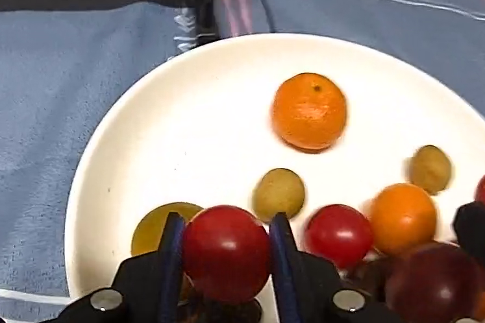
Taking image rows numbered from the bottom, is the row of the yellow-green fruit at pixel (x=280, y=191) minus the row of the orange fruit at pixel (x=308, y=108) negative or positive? negative
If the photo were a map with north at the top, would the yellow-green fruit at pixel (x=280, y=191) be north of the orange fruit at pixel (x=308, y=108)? no
